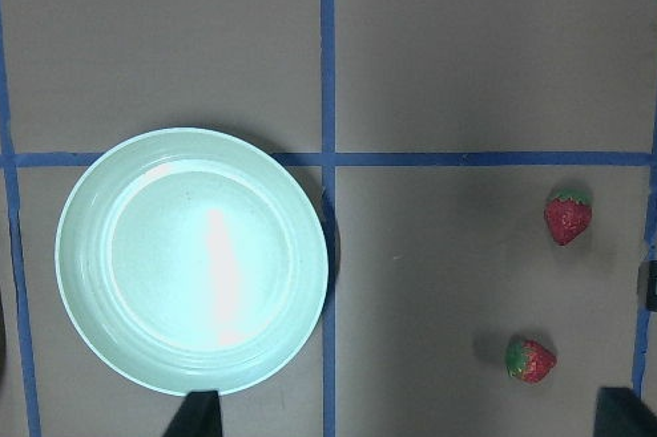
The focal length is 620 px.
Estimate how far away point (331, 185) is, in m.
0.459
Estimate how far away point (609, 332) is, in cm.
47.5
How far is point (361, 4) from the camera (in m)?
0.435
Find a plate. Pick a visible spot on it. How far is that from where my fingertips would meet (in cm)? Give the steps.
Where the fingertips would meet: at (406, 408), depth ≈ 15.9 cm
Plate: at (193, 254), depth ≈ 46.6 cm
Forward = object depth − fingertip depth = 46.6 − 15.9 = 30.7 cm
Right of the fingertips ≈ -13.7 cm
Down from the fingertips ≈ -4.1 cm
Distance = √(forward² + right² + down²) = √(30.7² + (-13.7)² + (-4.1)²) = 33.9 cm
